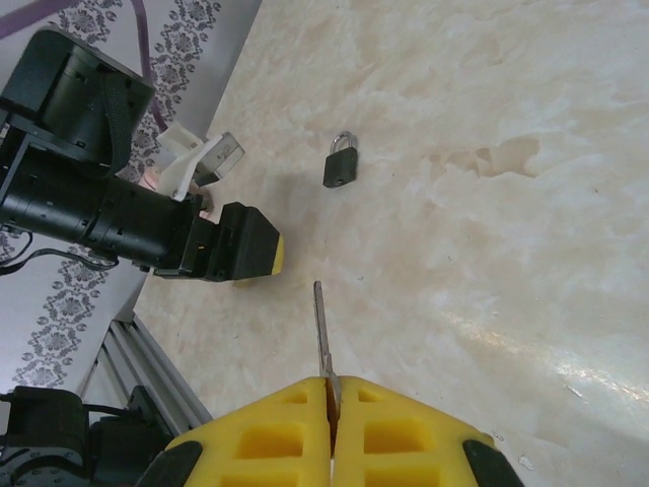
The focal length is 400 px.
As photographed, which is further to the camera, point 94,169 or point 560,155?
point 94,169

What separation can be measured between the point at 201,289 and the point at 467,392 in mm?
349

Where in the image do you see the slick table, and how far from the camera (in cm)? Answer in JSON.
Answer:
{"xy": [507, 152], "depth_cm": 24.5}

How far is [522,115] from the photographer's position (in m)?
0.246

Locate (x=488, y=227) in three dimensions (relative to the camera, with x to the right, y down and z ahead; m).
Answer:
(0.098, -0.012, 0.238)

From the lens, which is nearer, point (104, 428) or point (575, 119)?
point (575, 119)

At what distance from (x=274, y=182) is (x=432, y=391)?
282mm

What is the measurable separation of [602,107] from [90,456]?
0.483 m

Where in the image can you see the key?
(320, 325)

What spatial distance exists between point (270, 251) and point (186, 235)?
66 millimetres

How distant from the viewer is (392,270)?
0.919 feet

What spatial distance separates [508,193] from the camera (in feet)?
0.775

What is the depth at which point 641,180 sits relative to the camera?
18.9 cm

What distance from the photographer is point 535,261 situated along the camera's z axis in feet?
0.697

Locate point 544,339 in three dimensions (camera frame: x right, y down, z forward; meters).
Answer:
(0.110, 0.046, 0.198)

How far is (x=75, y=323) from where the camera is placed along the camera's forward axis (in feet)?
2.129

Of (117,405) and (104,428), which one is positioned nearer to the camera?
(104,428)

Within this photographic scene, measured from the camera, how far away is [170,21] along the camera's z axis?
2.147 ft

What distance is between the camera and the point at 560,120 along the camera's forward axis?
0.227 meters
